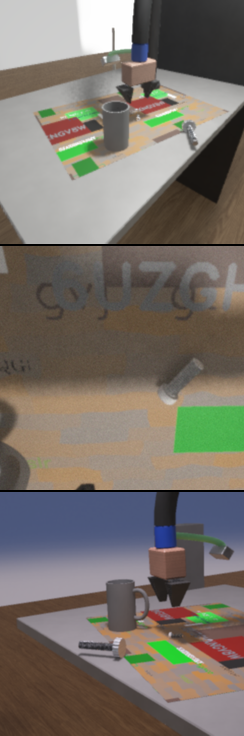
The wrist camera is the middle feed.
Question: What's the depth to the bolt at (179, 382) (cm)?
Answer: 18.4 cm

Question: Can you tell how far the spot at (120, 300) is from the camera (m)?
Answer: 0.169 m

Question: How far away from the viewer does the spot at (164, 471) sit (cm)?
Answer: 24.1 cm

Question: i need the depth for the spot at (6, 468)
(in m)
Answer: 0.177 m

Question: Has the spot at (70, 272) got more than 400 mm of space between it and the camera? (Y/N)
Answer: N

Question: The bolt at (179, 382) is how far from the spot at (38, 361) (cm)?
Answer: 7.9 cm

